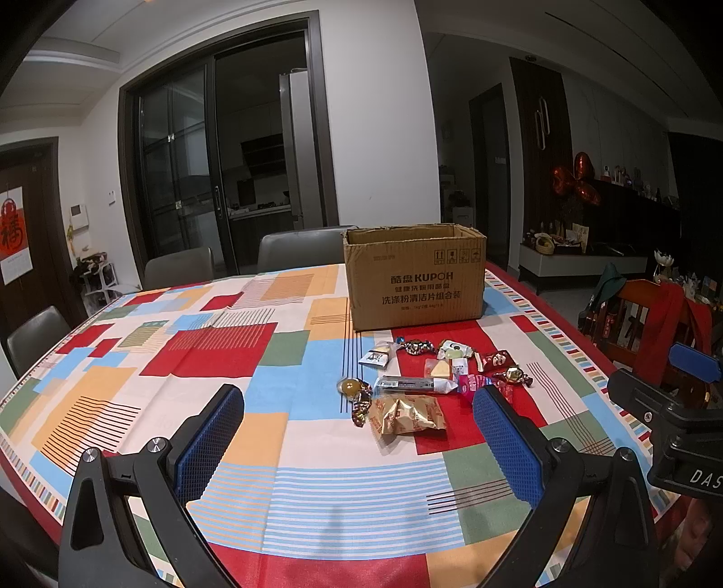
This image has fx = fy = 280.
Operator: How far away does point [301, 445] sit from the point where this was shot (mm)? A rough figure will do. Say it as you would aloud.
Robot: two hundred seventy-two millimetres
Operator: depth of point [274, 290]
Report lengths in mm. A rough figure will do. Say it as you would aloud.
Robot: seven hundred twenty millimetres
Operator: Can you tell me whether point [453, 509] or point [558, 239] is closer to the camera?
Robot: point [453, 509]
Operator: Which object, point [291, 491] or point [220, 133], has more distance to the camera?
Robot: point [220, 133]
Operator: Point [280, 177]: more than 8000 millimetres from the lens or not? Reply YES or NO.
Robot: NO
